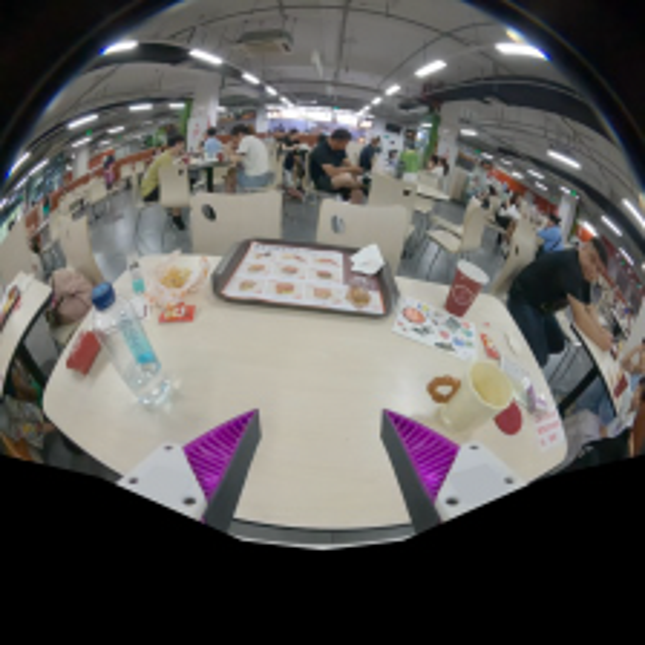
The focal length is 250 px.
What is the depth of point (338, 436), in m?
0.332
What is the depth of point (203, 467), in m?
0.081
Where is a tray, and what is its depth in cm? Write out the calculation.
Pixel: (303, 277)
Edges: (217, 267), (395, 285)
Size in the image = √((395 − 217)² + (285 − 267)²) = 179 px
True size ≈ 42.4 cm
Distance = focal length × true size / size in the image = 250 × 42.4 / 179 = 59.2 cm
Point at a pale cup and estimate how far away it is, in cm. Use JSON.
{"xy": [490, 387], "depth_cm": 33.3}
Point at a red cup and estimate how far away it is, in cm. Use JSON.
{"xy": [465, 289], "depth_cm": 52.3}
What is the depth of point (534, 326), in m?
0.996
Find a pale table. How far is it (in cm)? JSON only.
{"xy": [318, 375], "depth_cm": 40.6}
